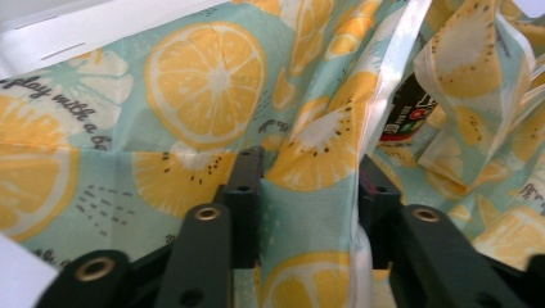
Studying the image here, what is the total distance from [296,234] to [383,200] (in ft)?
0.080

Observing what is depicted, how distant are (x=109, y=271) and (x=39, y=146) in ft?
0.240

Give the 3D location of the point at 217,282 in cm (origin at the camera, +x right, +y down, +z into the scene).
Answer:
(-1.0, 2.3, 4.9)

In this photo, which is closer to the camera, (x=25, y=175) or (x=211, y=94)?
(x=25, y=175)

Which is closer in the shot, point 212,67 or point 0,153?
point 0,153

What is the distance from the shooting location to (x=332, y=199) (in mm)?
73

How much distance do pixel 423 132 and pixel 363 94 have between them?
0.435 ft

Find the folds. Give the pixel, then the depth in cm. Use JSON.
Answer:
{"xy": [405, 112], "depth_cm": 18.0}

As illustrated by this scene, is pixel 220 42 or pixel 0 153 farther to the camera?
pixel 220 42

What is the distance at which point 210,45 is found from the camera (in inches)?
5.24

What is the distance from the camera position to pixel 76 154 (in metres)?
0.102

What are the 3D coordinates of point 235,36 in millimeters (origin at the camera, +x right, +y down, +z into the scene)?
(-18, -59, 138)

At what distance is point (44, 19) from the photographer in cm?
25.4

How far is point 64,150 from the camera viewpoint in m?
0.101

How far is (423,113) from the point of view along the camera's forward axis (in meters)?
0.182

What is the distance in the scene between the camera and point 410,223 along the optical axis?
63 millimetres

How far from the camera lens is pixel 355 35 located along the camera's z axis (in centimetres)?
10.1

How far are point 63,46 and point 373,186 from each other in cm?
28.1
